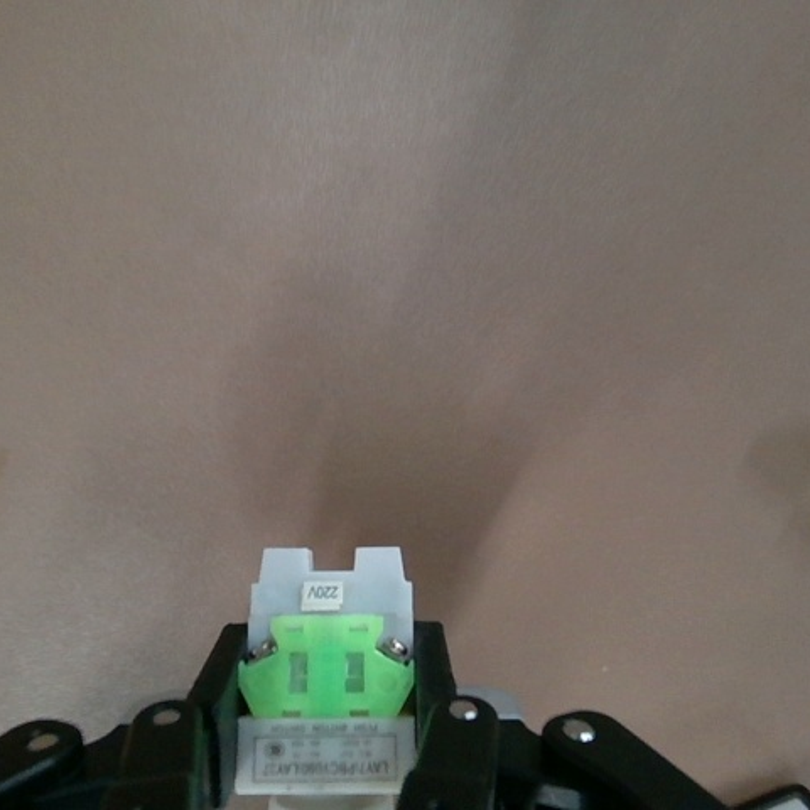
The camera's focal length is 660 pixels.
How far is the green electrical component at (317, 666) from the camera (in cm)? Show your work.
Actual size ≈ 3.7 cm
Edges: (242, 666), (412, 666)
Apparent size = 412 - 242 = 170 px
Distance from the camera = focal length × actual size / apparent size = 660 × 3.7 / 170 = 14.4 cm
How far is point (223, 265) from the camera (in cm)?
18.8
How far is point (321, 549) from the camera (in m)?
0.20
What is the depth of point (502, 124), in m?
0.19
